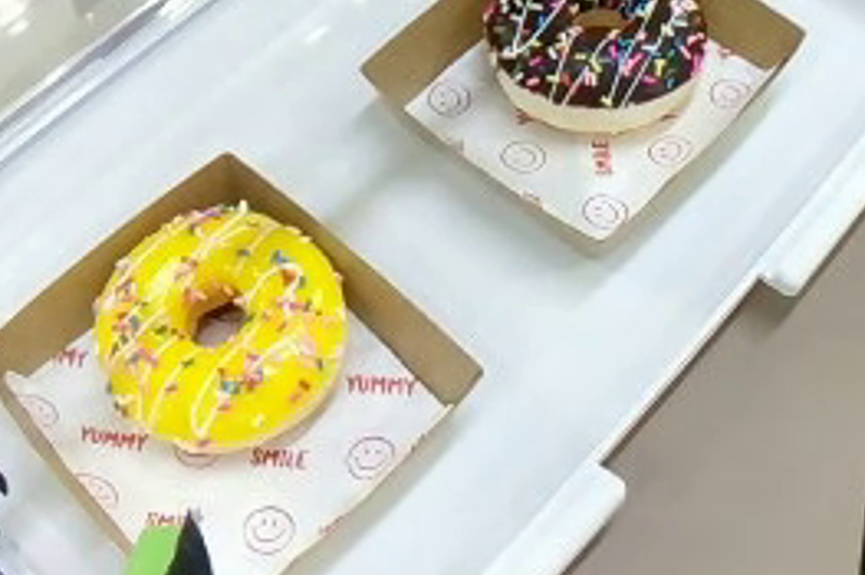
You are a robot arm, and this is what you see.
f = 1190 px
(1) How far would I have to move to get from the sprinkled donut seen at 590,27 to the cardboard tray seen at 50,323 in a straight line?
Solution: 9.7 in
